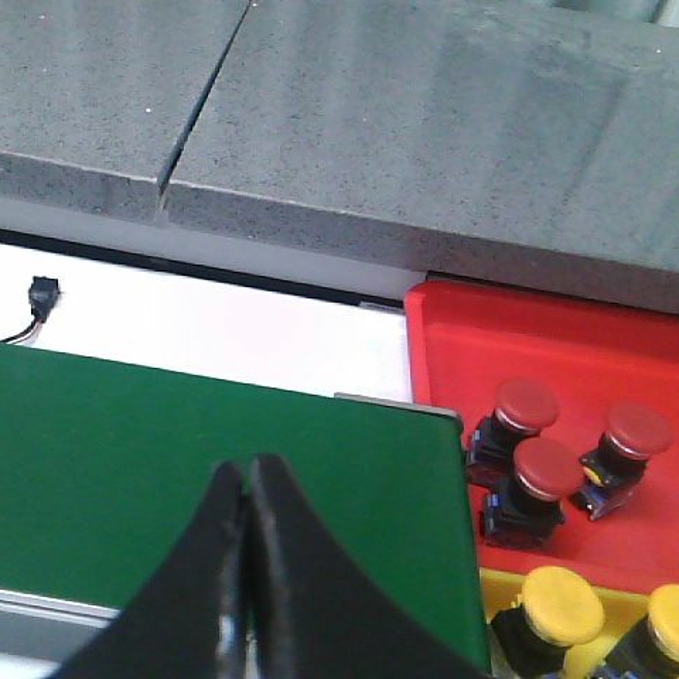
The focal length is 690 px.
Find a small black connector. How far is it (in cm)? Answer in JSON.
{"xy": [43, 290], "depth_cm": 53.2}
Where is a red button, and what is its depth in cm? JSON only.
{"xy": [524, 402], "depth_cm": 41.1}
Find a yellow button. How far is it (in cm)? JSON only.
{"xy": [565, 611], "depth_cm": 31.8}
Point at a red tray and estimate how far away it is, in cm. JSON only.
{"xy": [477, 335], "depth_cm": 55.7}
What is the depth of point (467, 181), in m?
0.557
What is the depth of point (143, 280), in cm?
57.4
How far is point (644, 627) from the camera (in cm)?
33.4
